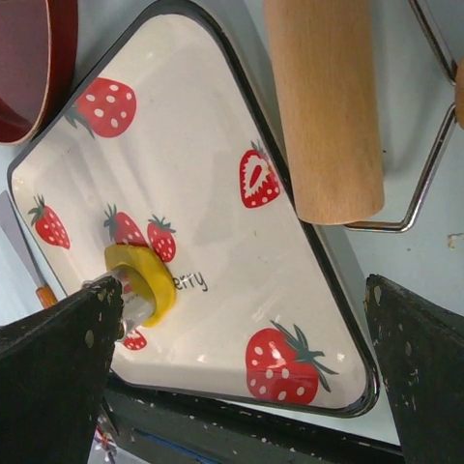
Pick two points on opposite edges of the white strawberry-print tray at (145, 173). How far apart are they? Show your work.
Physical size: about 26.4 cm
Edge pixels: (96, 69), (250, 400)
Apparent size = sqrt((250 - 96)^2 + (400 - 69)^2) = 365 px
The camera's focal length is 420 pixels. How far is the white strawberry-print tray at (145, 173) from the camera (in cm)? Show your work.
Distance from the camera = focal length * physical size / apparent size = 420 * 26.4 / 365 = 30.4 cm
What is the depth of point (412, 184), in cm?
18.7
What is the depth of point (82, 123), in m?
0.321
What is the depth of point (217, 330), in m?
0.334
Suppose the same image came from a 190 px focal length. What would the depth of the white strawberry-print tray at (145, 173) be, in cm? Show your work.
Distance from the camera = focal length * physical size / apparent size = 190 * 26.4 / 365 = 13.7 cm
